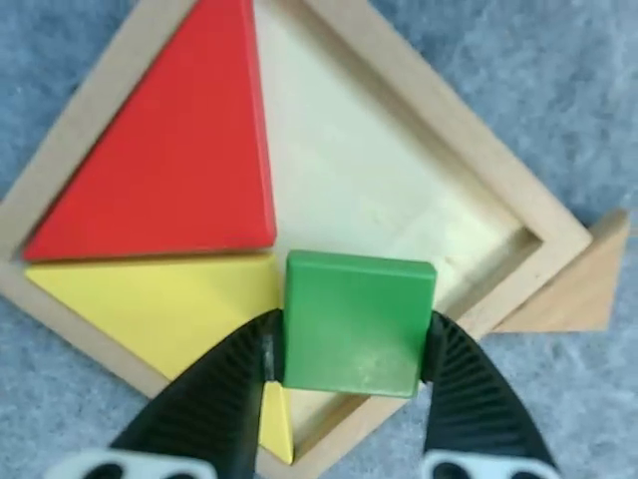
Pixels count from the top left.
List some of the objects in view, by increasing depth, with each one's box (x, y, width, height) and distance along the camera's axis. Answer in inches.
red triangle block: [25, 0, 250, 260]; 4.4 in
wooden puzzle tray: [0, 0, 592, 479]; 4.6 in
brown wooden triangle block: [494, 210, 136, 122]; 4.8 in
yellow triangle block: [26, 254, 267, 209]; 4.9 in

